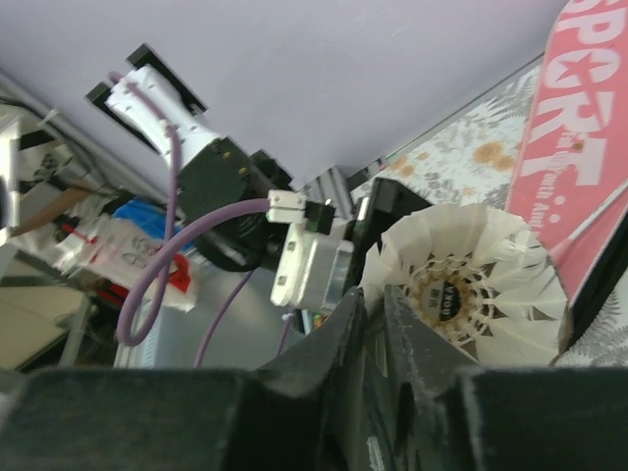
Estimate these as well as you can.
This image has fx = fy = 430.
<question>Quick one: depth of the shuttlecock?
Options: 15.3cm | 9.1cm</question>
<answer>15.3cm</answer>
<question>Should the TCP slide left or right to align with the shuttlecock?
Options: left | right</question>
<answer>right</answer>
